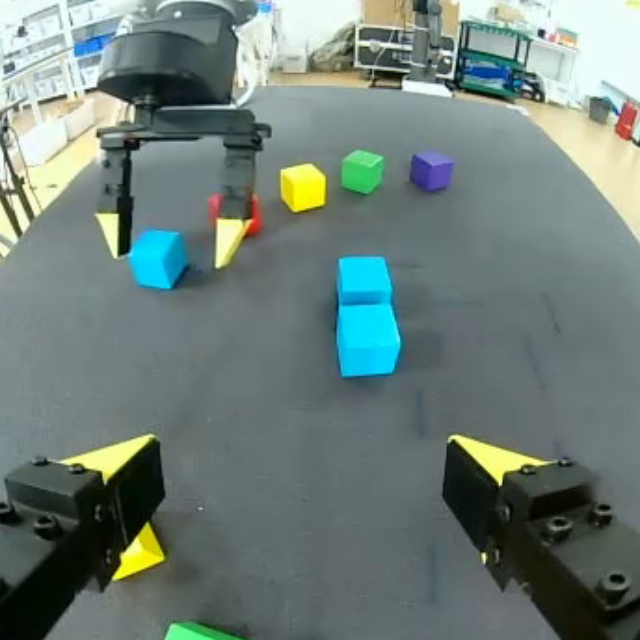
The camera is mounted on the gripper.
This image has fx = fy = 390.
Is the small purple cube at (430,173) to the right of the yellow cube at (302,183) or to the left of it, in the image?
right

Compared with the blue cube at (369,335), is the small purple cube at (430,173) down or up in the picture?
up

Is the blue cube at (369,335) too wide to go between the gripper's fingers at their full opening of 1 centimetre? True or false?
true

